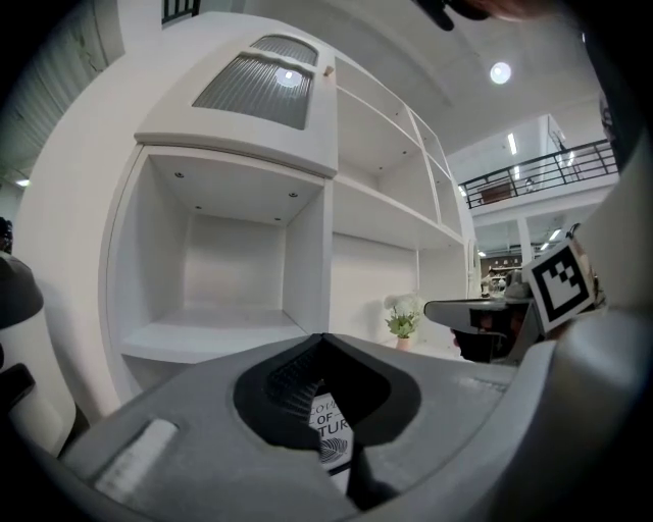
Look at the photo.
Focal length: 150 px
From this vantage point, how far off is the spot at pixel (194, 306)? Measure in cm. Reply in plain English.
The spot at pixel (194, 306) sits 30.8 centimeters from the camera.
Under 50 centimeters from the camera, the spot at pixel (284, 198)? (yes/no)
yes
Which lies at the greater depth: the spot at pixel (300, 329) or the spot at pixel (286, 291)? Reply in plain English.
In terms of distance to the camera, between the spot at pixel (300, 329) and the spot at pixel (286, 291) the larger belongs to the spot at pixel (286, 291).
Find the real distance, not the image one, between the spot at pixel (286, 291) and the spot at pixel (284, 198). Measure in cm. Reply in plain English.
Between the spot at pixel (286, 291) and the spot at pixel (284, 198), the distance is 22.5 centimeters.
